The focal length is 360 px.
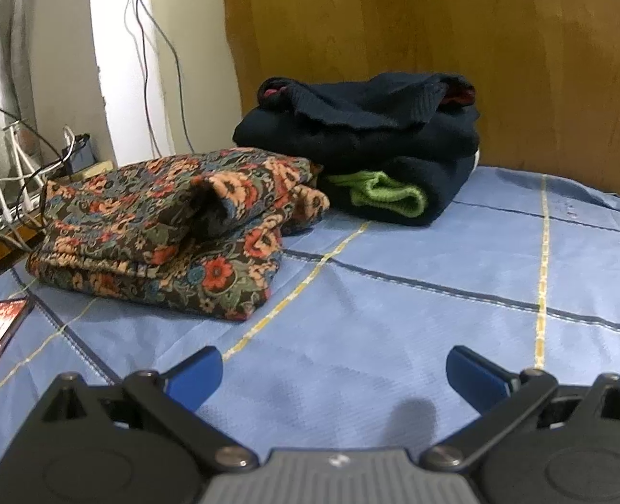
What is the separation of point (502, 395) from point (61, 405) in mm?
119

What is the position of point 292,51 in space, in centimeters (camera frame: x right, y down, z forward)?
(-3.0, -28.7, 45.4)

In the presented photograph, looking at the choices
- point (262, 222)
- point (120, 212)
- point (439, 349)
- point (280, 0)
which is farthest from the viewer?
point (280, 0)

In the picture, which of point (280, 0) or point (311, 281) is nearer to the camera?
point (311, 281)

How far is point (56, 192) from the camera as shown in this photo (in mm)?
272

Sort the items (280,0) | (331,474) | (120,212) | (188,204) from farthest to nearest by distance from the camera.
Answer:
(280,0) → (120,212) → (188,204) → (331,474)

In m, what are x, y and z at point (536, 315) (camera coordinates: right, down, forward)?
(0.122, 0.034, 0.164)

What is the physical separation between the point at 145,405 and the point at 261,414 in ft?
0.262

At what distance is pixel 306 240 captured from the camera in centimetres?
27.9

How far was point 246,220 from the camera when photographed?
8.71 inches

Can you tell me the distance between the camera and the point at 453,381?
11.7 cm

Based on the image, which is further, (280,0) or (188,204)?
(280,0)

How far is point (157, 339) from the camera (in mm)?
193

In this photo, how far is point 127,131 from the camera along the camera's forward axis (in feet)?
1.855

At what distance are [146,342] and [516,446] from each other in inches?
7.73

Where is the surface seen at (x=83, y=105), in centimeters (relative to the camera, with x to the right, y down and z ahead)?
(-43.4, -27.8, 53.6)

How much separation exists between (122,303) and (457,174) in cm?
29.5

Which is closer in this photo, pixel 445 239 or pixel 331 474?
pixel 331 474

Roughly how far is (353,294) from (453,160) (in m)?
0.161

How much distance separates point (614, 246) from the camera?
8.31 inches

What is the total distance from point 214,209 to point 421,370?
0.473ft

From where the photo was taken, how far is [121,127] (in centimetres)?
55.3

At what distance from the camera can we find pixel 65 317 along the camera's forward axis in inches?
9.23
